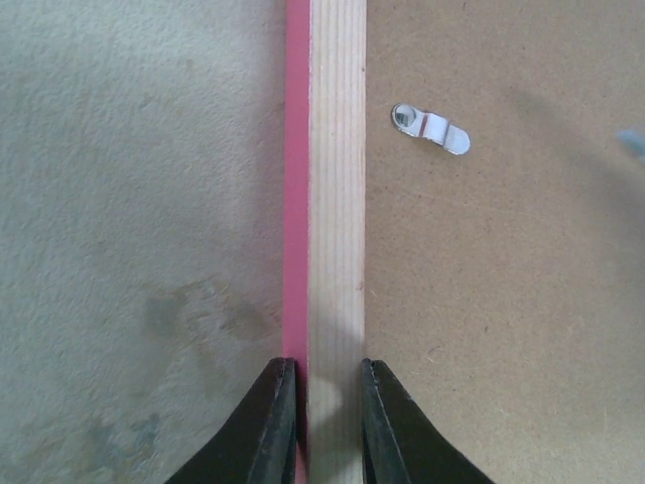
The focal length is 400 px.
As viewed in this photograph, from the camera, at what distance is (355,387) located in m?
0.086

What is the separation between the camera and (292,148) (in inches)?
3.79

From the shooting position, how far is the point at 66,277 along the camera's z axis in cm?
8.6

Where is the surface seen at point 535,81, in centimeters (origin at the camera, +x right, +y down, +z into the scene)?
(7.2, -5.5, 13.2)

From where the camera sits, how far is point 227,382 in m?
0.098

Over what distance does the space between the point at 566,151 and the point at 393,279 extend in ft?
0.269

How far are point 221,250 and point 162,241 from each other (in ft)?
0.045

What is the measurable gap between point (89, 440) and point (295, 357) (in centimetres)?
4.9

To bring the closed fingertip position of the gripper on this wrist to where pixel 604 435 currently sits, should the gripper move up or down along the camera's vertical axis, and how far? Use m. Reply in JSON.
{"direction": "down", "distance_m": 0.038}

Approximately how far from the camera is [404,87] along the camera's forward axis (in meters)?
0.111

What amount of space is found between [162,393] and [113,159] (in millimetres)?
56

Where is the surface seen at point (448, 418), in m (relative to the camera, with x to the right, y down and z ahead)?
(0.038, 0.054, 0.120)

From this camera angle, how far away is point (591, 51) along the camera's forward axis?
14.2 cm

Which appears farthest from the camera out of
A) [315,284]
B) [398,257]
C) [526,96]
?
[526,96]

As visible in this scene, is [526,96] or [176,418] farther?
[526,96]

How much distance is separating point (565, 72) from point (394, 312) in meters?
0.107

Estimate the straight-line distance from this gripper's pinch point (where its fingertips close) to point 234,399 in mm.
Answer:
25

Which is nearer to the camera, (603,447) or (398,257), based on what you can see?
(398,257)

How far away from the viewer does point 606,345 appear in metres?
0.144

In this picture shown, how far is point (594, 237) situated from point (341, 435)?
116mm

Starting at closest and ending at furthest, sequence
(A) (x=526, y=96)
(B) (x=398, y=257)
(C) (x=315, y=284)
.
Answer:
(C) (x=315, y=284)
(B) (x=398, y=257)
(A) (x=526, y=96)

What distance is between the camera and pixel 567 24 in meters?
0.140

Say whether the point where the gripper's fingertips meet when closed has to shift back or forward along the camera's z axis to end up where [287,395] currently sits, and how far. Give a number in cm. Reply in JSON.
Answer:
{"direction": "back", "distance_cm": 1.9}

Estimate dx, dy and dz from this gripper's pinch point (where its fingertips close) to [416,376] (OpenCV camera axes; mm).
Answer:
(26, 5, 19)

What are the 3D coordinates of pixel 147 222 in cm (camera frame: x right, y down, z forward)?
(-4.1, -0.5, 9.2)

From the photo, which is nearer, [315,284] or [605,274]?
[315,284]

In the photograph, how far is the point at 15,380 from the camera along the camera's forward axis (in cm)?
8.2
